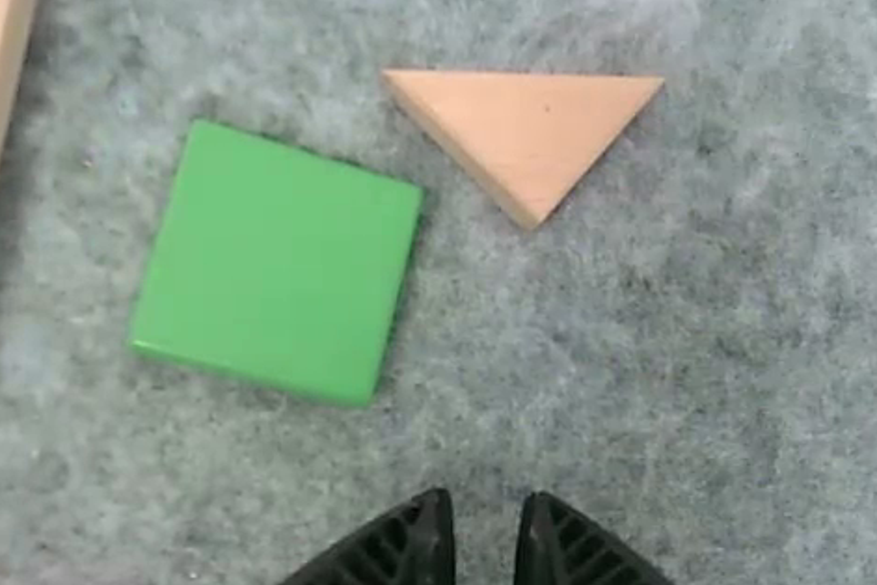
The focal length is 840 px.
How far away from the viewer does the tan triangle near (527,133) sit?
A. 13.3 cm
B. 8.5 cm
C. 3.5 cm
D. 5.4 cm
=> A
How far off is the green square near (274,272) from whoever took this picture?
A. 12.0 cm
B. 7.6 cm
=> A
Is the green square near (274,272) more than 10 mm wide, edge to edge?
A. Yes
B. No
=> A
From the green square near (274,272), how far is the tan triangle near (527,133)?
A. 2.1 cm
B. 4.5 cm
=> B
